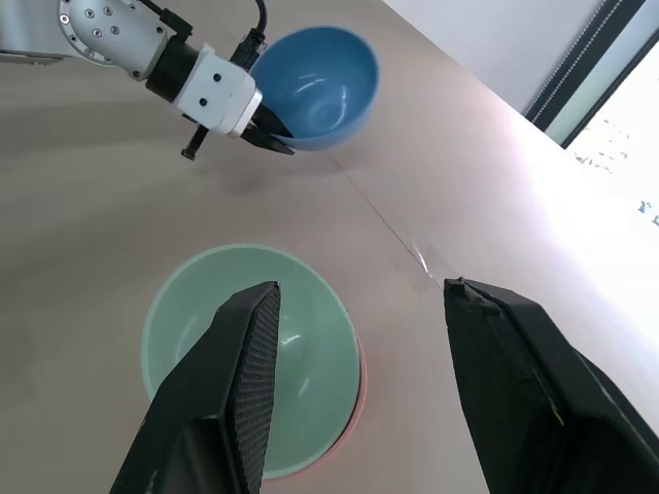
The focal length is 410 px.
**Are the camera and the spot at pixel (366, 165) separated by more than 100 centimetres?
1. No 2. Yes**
1. No

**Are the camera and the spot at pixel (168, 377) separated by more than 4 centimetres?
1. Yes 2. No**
1. Yes

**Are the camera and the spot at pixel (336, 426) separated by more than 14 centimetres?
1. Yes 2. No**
1. Yes

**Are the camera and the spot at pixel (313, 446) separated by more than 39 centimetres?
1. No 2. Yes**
1. No

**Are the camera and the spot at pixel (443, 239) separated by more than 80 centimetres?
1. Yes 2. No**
2. No

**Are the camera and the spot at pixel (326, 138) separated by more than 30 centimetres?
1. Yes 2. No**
1. Yes

